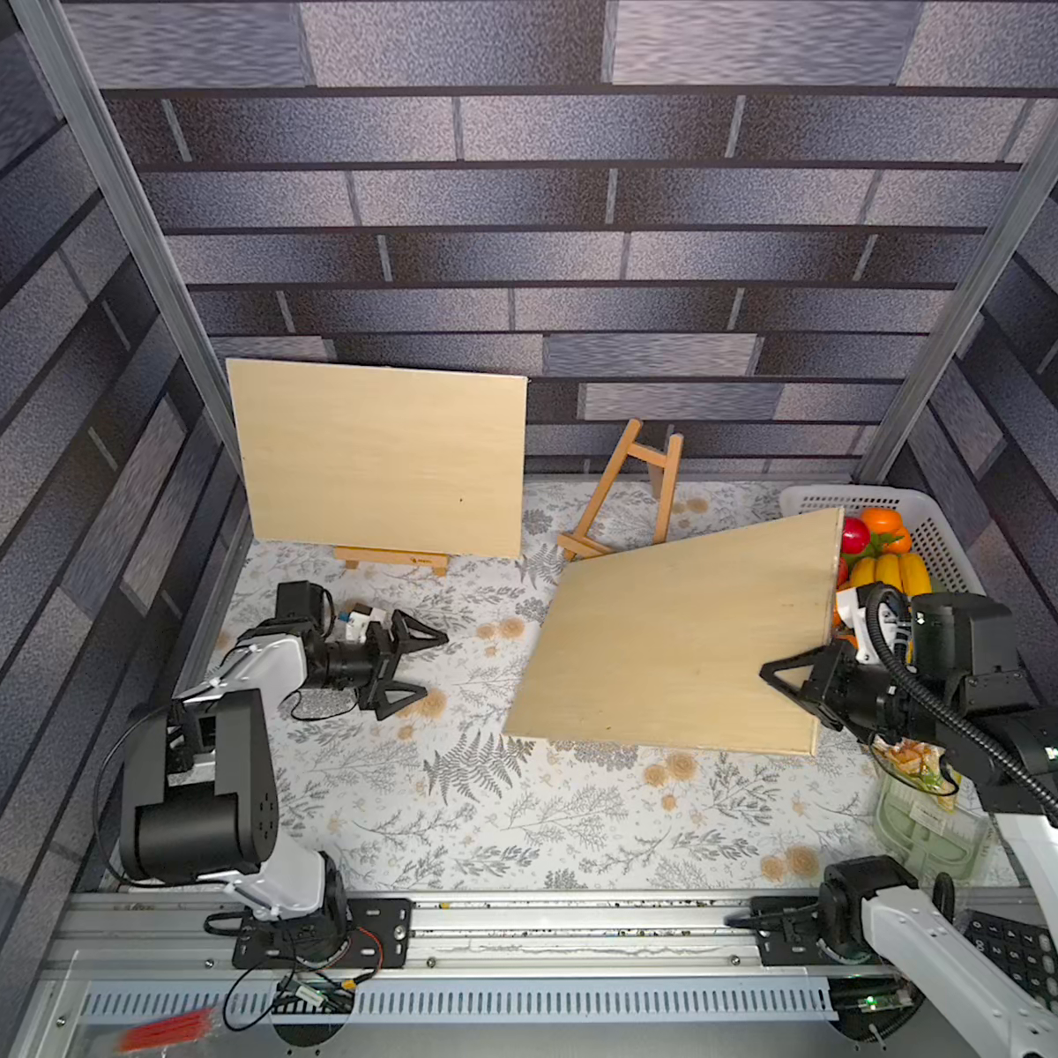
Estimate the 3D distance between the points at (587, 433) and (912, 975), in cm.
89.1
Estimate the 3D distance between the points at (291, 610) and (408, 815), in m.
0.32
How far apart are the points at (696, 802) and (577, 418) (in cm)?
67.2
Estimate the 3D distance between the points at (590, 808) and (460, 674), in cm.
26.9
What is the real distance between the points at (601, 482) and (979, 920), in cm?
73.4
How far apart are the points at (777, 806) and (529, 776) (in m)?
0.33
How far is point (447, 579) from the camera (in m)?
1.08
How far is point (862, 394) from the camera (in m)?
1.14
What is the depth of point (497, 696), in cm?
94.9
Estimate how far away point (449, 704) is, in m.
0.94
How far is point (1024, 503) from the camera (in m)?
0.88
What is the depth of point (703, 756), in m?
0.89
